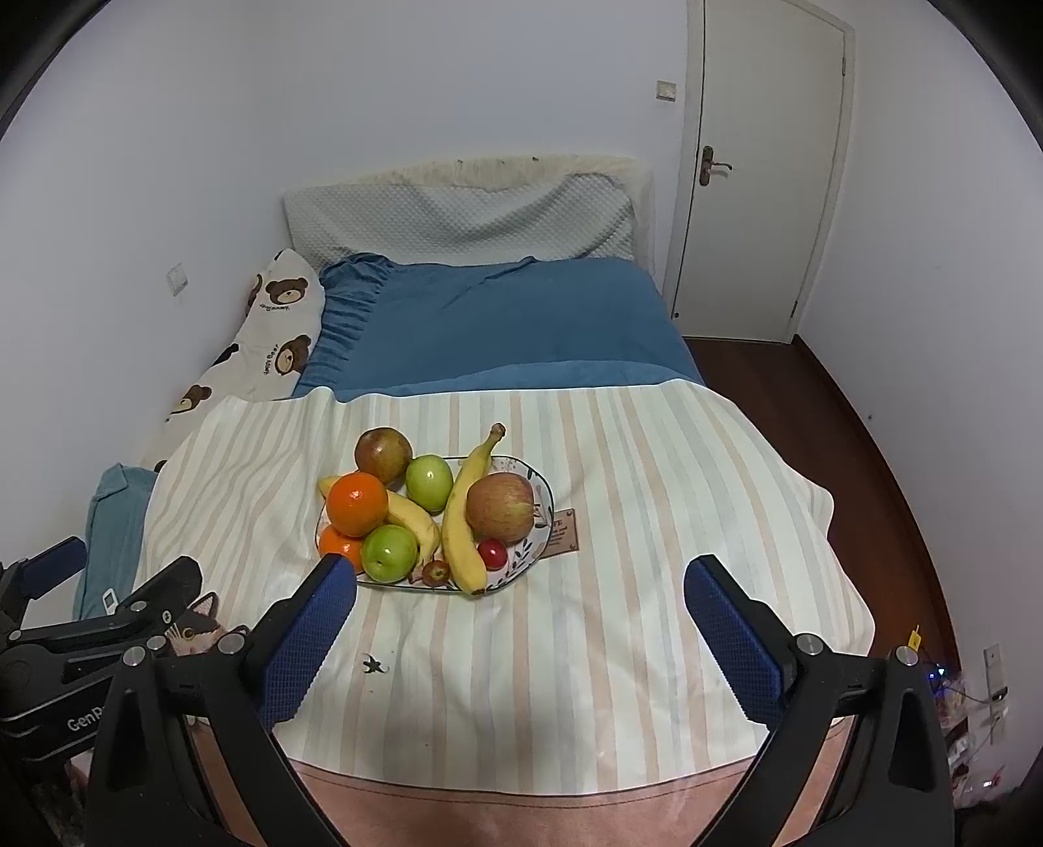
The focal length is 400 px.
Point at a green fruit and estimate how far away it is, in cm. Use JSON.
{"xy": [429, 477], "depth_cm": 40.6}
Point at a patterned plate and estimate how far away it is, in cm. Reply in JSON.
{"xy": [523, 554], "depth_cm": 37.4}
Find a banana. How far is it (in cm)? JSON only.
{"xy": [457, 539], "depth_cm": 36.1}
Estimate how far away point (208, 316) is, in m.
0.98
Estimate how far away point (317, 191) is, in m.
1.26
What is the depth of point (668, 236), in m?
1.50
